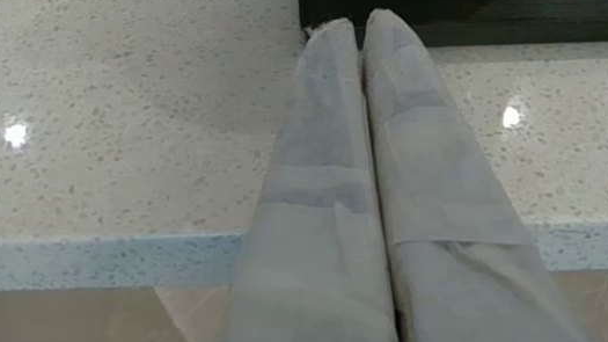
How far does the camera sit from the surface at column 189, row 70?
About 39.2 centimetres
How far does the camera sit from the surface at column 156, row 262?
About 33.5 centimetres
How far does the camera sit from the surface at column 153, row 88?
About 38.4 centimetres
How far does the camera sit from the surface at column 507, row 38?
About 39.2 centimetres
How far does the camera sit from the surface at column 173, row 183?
About 34.5 centimetres
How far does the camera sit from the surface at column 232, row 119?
About 36.9 centimetres
